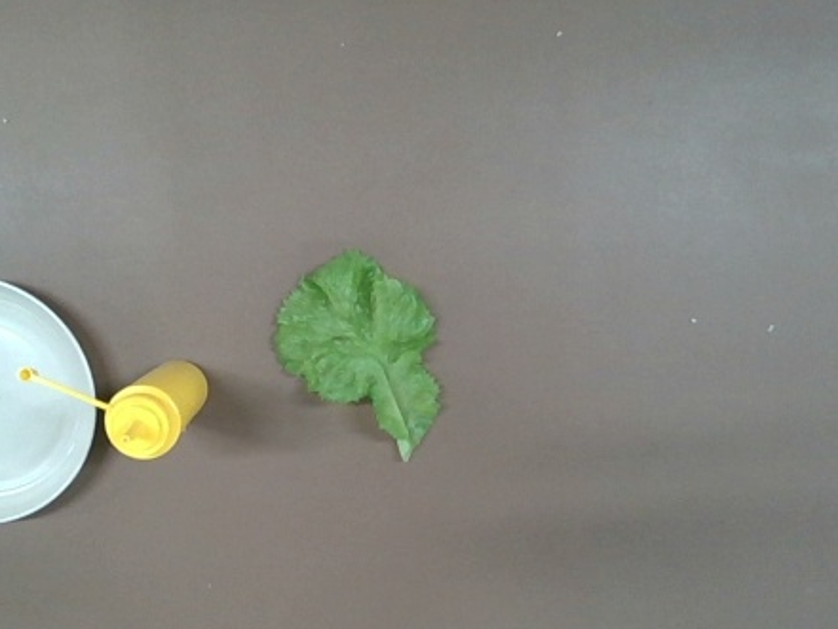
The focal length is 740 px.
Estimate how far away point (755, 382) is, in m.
0.598
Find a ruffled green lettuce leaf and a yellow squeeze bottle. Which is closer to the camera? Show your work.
Ruffled green lettuce leaf: at (363, 339), depth ≈ 57.4 cm
Yellow squeeze bottle: at (156, 407), depth ≈ 44.6 cm
Compare the depths: 44.6 < 57.4
Closer: yellow squeeze bottle
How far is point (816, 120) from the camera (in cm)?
56.8
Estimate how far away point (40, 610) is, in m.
0.621
